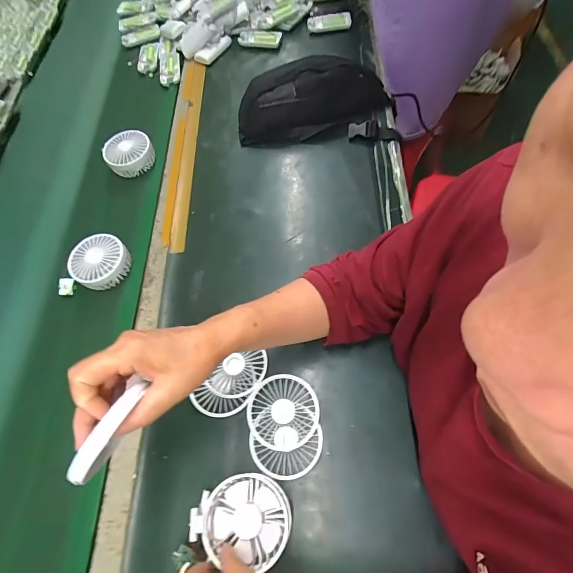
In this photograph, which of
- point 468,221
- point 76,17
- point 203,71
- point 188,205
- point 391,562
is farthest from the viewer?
point 76,17

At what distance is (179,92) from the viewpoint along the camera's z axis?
728 millimetres

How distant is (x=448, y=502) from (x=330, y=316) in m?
0.215

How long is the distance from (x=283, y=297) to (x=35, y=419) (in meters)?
0.524

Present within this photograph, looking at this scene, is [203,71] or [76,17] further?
[76,17]

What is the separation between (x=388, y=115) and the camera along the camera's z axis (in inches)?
26.09

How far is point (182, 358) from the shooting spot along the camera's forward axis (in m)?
0.292

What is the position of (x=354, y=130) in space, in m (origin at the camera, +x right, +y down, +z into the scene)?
(0.123, -0.281, 0.630)

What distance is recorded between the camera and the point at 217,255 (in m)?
0.577

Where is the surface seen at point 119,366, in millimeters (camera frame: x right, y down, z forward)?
(-129, 62, 271)

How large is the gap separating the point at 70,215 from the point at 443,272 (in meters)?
0.600

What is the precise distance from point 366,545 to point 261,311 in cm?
29.3

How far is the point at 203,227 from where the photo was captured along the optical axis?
592mm

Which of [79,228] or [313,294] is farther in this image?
[79,228]

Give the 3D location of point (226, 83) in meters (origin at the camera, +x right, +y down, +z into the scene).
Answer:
(-0.120, -0.405, 0.698)

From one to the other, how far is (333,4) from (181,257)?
27.05 inches

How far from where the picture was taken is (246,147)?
652mm

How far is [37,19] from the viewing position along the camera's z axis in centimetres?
84.9

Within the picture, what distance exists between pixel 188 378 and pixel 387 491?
0.280 metres

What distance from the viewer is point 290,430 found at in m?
0.436

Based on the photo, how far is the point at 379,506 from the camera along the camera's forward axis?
40.2 cm

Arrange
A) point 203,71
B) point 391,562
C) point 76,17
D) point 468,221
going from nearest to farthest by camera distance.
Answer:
point 468,221 → point 391,562 → point 203,71 → point 76,17

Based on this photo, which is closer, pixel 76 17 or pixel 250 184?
pixel 250 184
